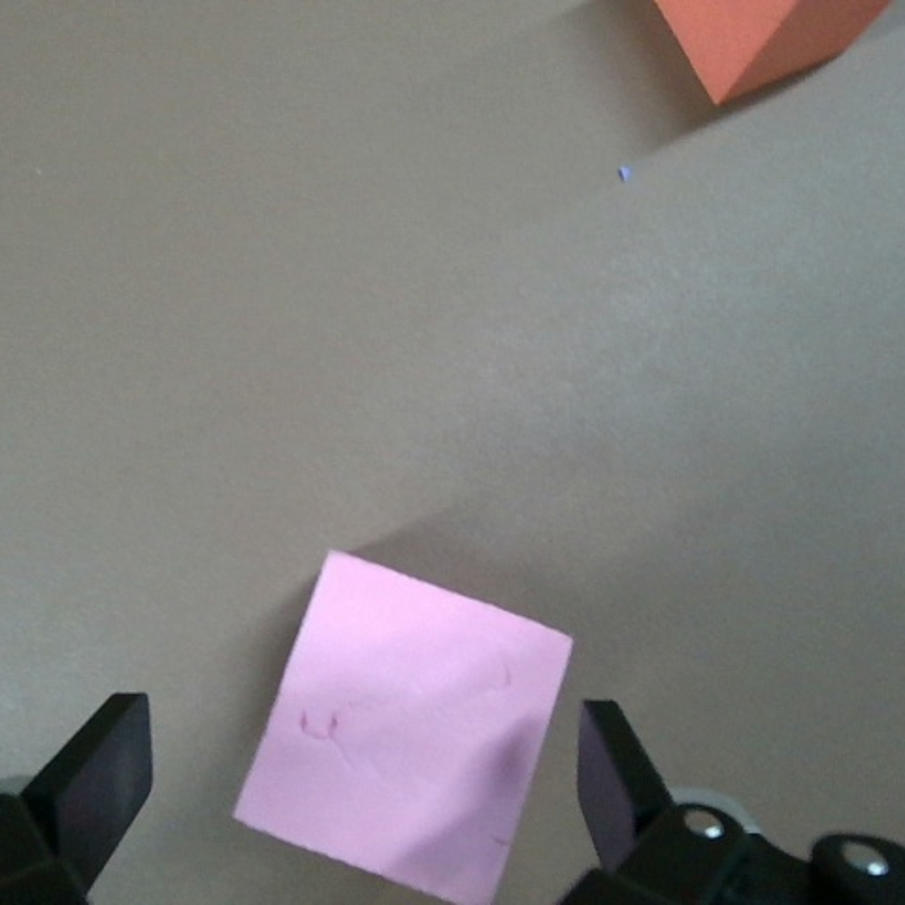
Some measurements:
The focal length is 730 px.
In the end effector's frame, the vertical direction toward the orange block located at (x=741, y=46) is up.
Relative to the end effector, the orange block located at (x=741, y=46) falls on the right.
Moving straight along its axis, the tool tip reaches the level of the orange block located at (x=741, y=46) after 9.2 cm.
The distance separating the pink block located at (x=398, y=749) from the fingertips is 0.9 cm.
